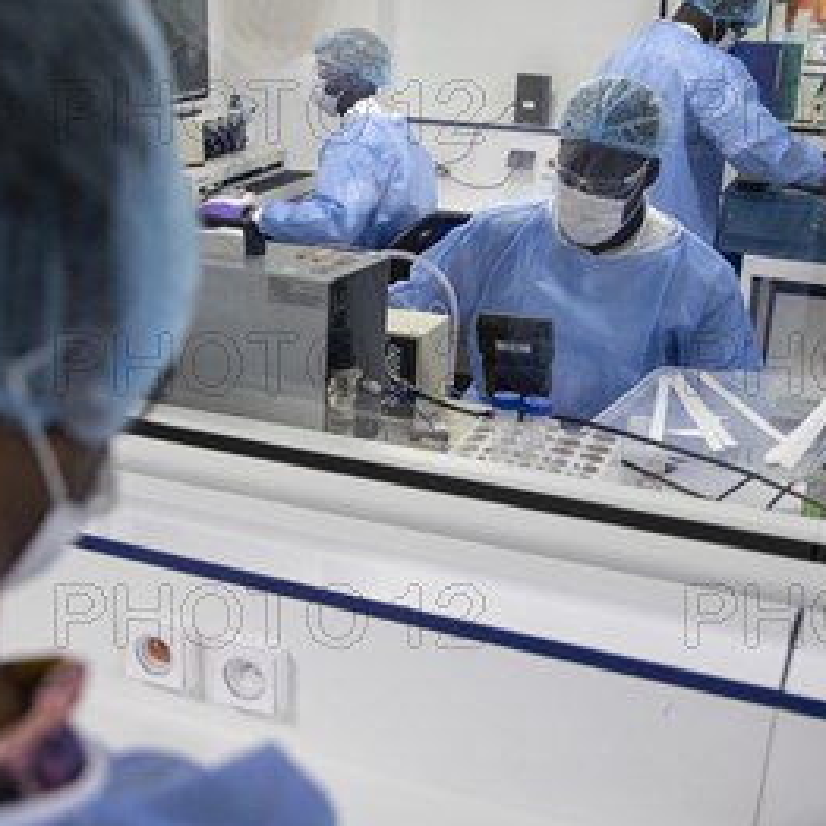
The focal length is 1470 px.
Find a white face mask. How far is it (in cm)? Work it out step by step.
Location: (58, 515)
Edge pixels: (11, 587), (108, 458)
Apparent size = sqrt((108 - 11)^2 + (587 - 458)^2) = 161 px
Actual size: about 7.5 cm
Distance = focal length * actual size / apparent size = 1470 * 7.5 / 161 = 68.5 cm
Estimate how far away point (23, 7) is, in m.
0.564
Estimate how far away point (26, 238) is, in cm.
57.1
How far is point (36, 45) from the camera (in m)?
0.562
